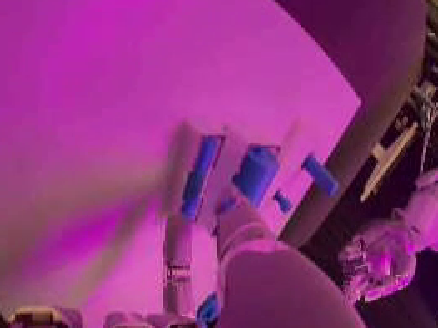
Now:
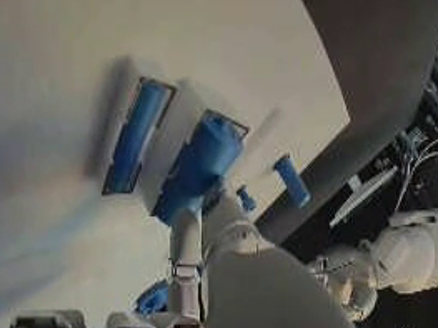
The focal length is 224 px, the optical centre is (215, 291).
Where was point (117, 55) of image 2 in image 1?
[176, 122]
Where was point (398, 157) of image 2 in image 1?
[416, 112]
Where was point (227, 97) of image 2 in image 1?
[258, 125]
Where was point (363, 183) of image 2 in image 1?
[387, 149]
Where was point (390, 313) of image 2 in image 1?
[435, 275]
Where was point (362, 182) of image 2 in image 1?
[385, 148]
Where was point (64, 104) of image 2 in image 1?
[142, 166]
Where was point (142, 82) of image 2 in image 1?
[203, 138]
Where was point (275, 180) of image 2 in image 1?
[304, 177]
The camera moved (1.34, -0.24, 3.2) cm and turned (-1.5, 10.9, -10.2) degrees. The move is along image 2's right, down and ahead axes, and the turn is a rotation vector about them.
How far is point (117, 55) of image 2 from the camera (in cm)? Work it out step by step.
Match in image 1: (176, 122)
Lens distortion: too large to triangulate
Depth ≈ 6.5 cm
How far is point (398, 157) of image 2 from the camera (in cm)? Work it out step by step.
Match in image 1: (416, 112)
Lens distortion: too large to triangulate
Depth ≈ 102.4 cm
